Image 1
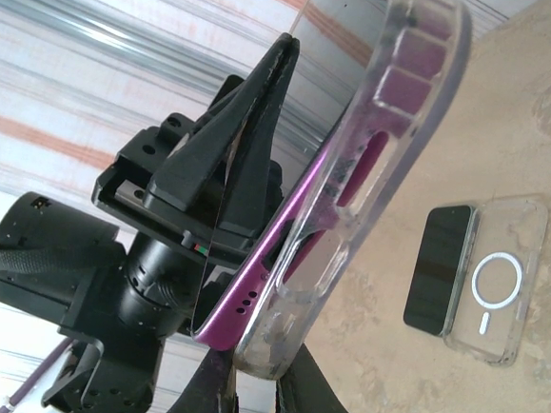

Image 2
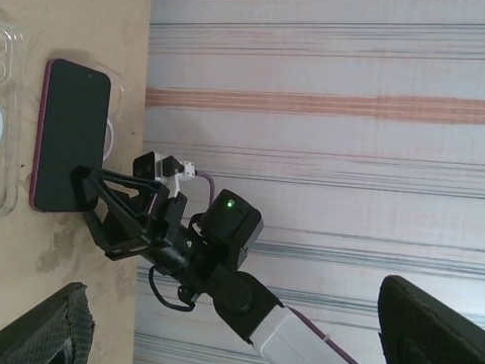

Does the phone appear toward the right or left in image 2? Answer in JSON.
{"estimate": "left"}
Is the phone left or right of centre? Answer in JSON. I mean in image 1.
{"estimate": "right"}
